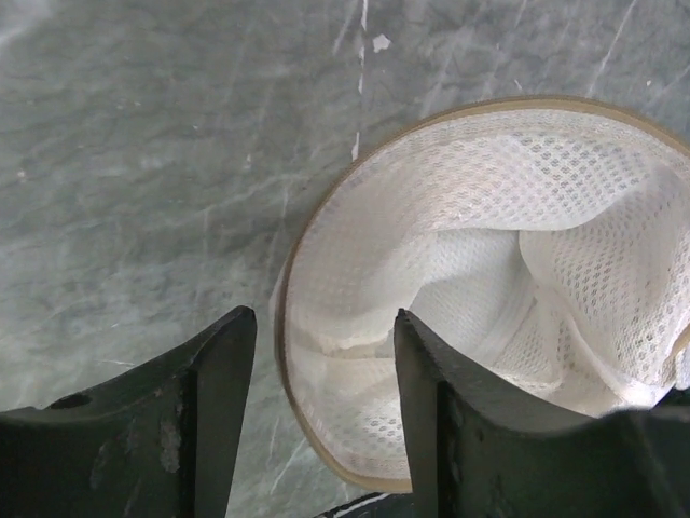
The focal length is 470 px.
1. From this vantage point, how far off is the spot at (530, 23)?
around 0.229 meters
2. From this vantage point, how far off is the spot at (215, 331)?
around 0.115 meters
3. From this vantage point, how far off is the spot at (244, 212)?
around 0.189 meters
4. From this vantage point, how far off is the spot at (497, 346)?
around 0.300 meters
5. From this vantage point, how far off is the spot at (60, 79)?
around 0.145 meters
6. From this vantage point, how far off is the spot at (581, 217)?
around 0.178 meters
